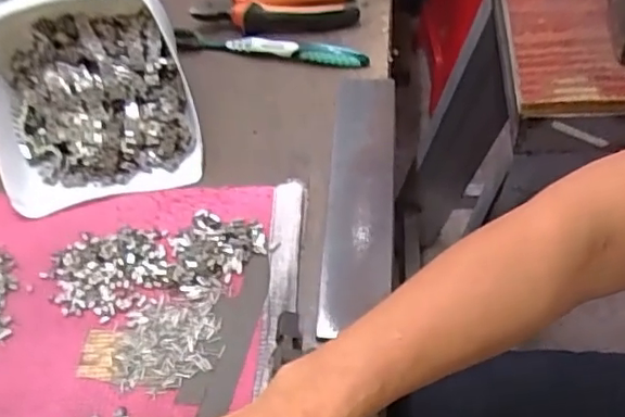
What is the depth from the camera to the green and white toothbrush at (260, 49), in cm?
56.7
